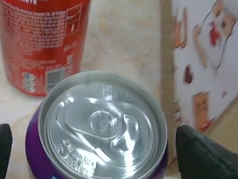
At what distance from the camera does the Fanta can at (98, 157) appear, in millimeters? 117
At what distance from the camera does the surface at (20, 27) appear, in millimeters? 189
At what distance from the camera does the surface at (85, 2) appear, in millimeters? 194
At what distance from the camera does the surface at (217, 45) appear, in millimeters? 197
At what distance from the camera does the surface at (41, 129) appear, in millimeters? 121
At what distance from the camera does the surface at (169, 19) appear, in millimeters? 347
